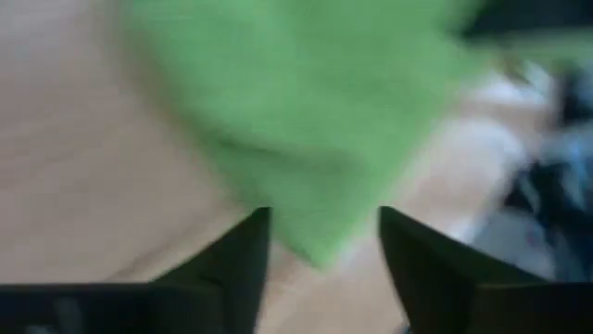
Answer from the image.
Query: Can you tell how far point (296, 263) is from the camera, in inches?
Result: About 7.1 inches.
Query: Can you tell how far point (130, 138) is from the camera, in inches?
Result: About 4.3 inches.
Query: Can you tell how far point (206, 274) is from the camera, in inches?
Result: About 2.4 inches.
